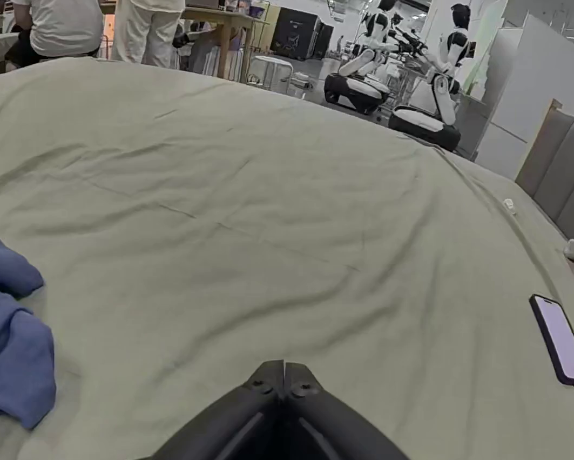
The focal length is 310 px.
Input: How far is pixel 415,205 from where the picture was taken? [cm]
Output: 51.5 cm
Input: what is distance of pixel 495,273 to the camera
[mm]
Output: 404 mm
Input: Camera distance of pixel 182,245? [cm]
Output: 29.4 cm
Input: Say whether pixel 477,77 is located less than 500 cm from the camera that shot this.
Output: yes
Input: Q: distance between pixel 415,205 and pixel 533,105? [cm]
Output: 295.0 cm
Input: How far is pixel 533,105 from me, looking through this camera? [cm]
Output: 217.6 cm
